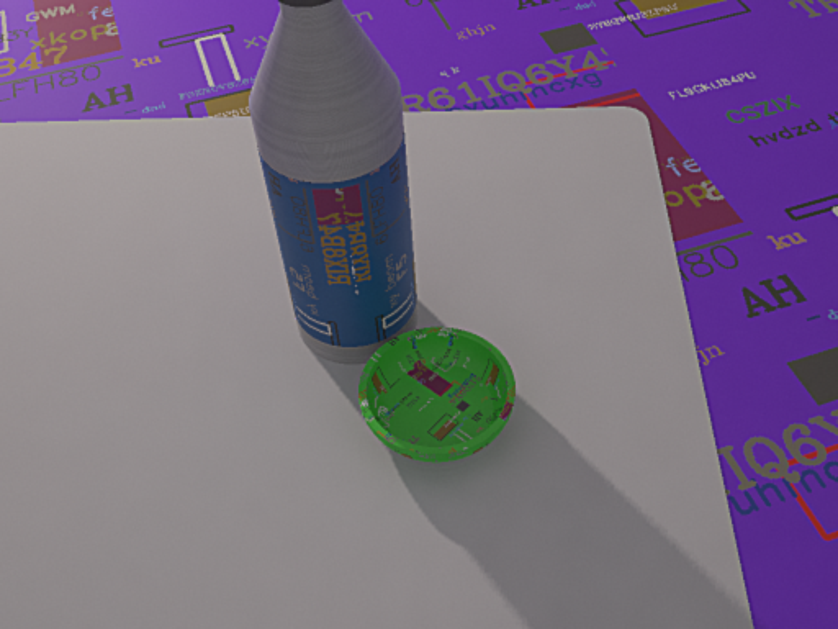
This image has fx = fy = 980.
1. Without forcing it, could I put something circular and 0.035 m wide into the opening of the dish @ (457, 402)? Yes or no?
Yes
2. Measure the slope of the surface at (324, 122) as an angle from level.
64 degrees
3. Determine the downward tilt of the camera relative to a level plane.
49 degrees
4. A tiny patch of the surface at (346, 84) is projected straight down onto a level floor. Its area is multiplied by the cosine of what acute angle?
64 degrees
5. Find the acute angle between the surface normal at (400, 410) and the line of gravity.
0 degrees
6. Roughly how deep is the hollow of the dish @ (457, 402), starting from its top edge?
0.017 m
